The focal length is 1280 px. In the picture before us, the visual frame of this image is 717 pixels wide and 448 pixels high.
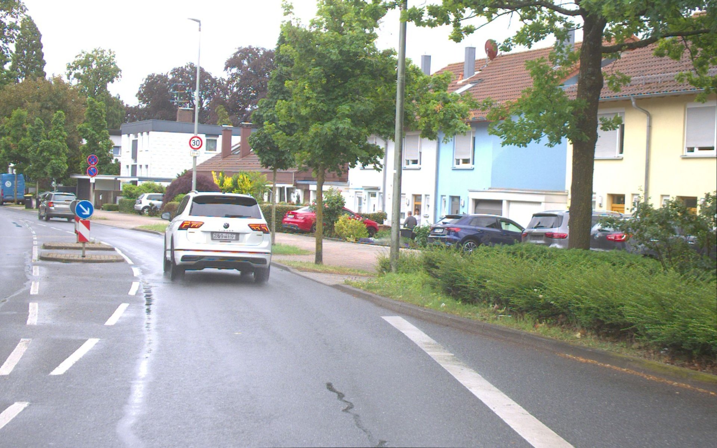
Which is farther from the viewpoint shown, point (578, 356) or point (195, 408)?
point (578, 356)

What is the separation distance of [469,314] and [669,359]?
412 cm

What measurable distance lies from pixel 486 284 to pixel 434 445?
828 cm

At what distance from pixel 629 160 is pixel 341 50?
46.7ft

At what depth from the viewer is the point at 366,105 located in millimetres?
30358

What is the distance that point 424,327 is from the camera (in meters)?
15.4

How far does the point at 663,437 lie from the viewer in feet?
27.5

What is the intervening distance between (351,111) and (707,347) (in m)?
19.5

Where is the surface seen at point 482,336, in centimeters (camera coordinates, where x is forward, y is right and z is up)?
(1442, 142, -131)

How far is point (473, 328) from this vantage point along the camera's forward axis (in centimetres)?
1496

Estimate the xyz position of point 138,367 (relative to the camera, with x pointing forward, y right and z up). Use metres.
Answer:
(11.48, -1.95, -1.32)

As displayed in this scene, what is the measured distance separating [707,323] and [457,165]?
41913mm

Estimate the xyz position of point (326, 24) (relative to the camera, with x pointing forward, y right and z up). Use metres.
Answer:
(30.34, -0.70, 4.59)

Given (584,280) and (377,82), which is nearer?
(584,280)

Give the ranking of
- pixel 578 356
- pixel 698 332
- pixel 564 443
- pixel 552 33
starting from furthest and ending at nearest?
pixel 552 33, pixel 578 356, pixel 698 332, pixel 564 443

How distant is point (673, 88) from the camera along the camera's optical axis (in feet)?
124

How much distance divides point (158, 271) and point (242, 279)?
2.30 m

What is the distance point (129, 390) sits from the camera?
1021 cm

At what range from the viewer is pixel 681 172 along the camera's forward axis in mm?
38152

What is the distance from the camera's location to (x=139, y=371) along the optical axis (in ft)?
36.9

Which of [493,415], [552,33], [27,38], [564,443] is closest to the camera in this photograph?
[564,443]

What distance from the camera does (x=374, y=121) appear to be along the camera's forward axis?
31121 mm

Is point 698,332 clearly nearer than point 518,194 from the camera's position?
Yes
